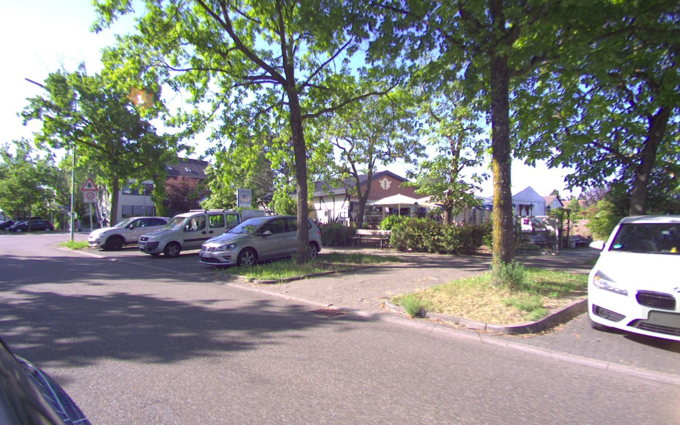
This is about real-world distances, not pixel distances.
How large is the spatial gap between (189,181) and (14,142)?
2132 centimetres

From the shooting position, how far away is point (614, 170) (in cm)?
1509

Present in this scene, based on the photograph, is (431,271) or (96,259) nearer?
(431,271)

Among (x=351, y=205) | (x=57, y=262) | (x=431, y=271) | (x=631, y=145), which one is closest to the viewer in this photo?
(x=431, y=271)

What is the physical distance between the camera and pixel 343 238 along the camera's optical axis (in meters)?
17.0

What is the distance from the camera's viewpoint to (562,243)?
19784mm

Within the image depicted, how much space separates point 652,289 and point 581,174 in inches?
506

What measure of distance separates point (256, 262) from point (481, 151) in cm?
1201

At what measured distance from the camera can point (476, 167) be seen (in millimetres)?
16262

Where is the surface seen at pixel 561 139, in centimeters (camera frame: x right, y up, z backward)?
(600, 190, -979)

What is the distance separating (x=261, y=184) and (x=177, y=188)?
10406mm

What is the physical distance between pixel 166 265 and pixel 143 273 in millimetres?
1481

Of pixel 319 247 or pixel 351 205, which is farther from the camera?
pixel 351 205

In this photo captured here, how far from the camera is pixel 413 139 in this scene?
2060 centimetres

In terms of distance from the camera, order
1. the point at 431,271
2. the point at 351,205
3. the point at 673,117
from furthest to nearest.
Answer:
the point at 351,205
the point at 673,117
the point at 431,271

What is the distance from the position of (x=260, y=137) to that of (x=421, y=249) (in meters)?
7.29

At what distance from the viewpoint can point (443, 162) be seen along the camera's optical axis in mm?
14241

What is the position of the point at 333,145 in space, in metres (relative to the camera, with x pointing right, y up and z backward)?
(-0.26, 2.77, -15.39)

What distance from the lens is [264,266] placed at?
10276mm

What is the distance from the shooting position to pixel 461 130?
51.7 ft

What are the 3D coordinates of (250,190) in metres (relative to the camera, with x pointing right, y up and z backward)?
(-7.29, 1.75, -29.49)

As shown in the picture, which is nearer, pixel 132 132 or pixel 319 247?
pixel 319 247

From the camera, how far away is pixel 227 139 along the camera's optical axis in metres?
12.1
